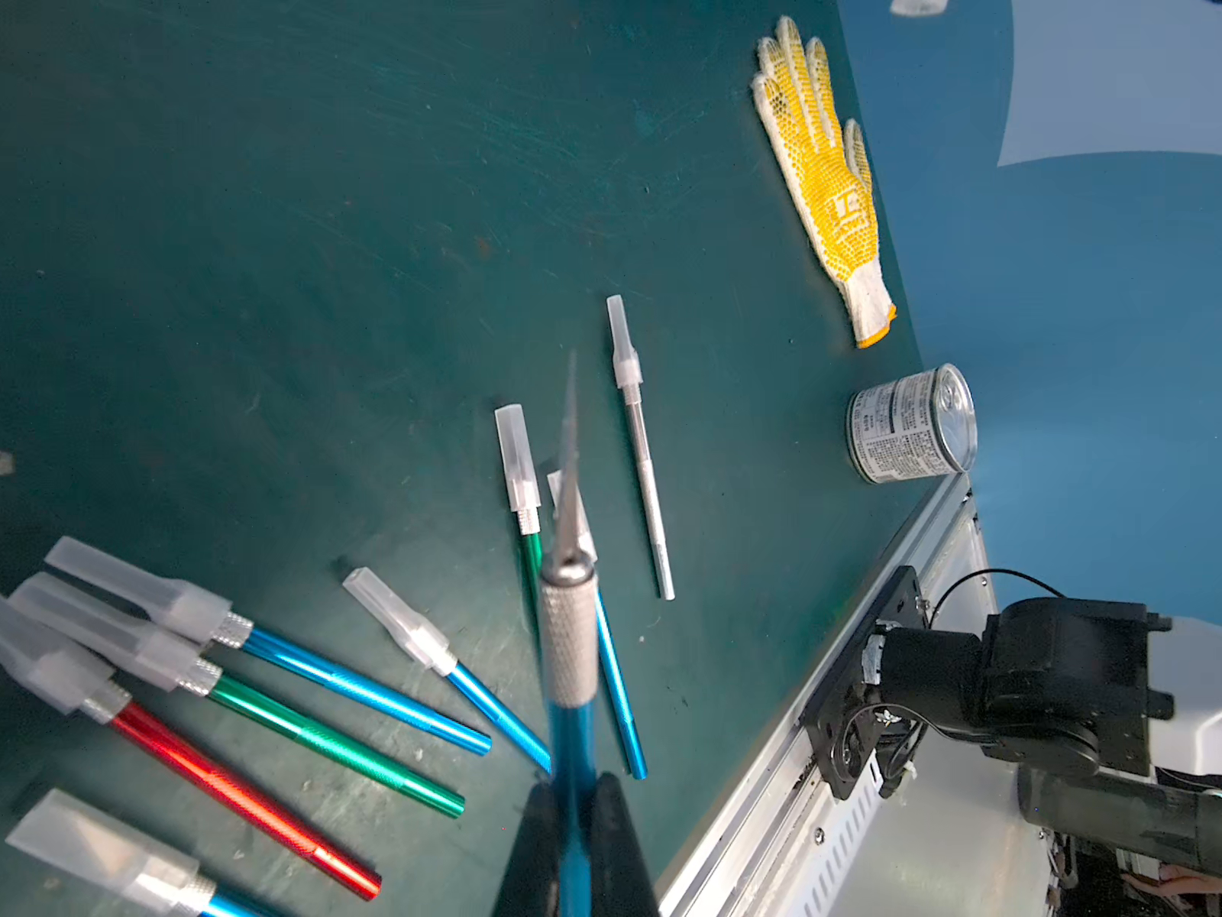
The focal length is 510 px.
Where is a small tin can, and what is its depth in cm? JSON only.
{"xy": [912, 418], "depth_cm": 36.2}
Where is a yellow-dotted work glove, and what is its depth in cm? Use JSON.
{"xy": [820, 154], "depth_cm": 37.8}
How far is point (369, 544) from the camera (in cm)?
17.5
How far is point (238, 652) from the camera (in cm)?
15.1
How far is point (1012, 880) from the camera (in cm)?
56.0
